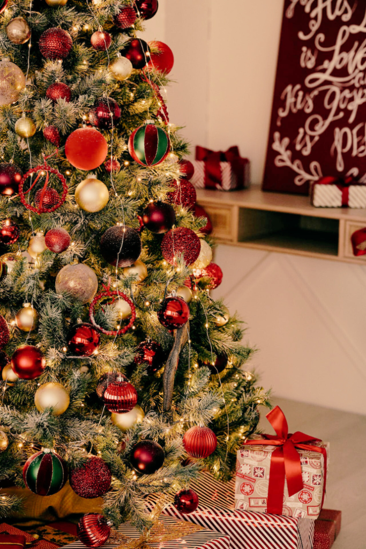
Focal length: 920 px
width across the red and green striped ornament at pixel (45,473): 0.08m.
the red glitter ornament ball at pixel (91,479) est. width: 0.08m.
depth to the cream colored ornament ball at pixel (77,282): 1.70m.
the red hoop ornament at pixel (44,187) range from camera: 1.70m.
